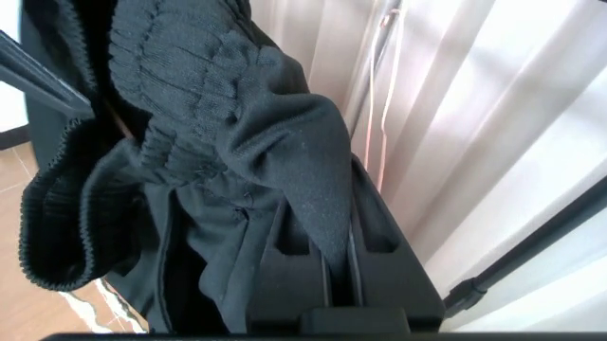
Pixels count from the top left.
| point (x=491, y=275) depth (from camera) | 39cm |
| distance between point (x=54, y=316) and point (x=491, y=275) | 138cm |
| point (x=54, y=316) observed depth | 108cm |
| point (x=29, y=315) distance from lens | 107cm |
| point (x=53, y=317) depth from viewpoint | 108cm |
